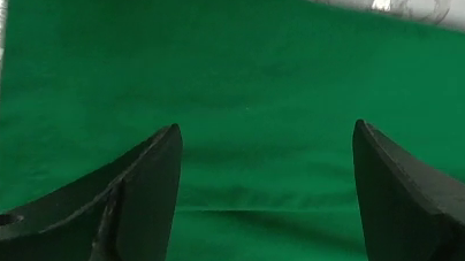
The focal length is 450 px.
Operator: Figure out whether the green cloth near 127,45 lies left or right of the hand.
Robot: Looks like left.
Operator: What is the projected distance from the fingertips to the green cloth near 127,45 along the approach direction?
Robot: About 4.2 centimeters, forward only.
